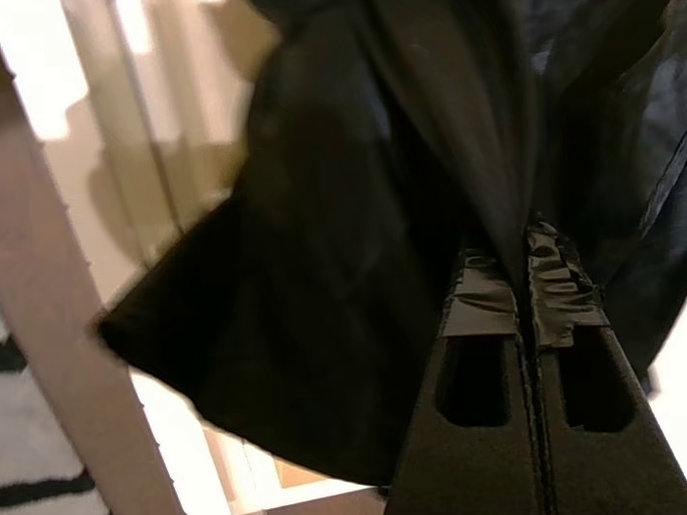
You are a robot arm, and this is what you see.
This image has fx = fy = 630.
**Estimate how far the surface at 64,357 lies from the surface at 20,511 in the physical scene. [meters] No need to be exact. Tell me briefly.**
The surface at 20,511 and the surface at 64,357 are 0.22 meters apart.

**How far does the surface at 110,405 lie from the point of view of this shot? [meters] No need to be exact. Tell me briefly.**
Along the camera's viewing axis, the surface at 110,405 is 0.74 meters out.

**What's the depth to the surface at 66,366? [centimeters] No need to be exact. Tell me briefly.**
Relative to the camera, the surface at 66,366 sits at a depth of 71 centimeters.

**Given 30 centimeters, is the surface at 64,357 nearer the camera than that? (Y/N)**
N.

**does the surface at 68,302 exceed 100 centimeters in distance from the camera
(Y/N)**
N.

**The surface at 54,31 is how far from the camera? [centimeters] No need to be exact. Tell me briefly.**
The surface at 54,31 appears at a camera distance of 25 centimeters.

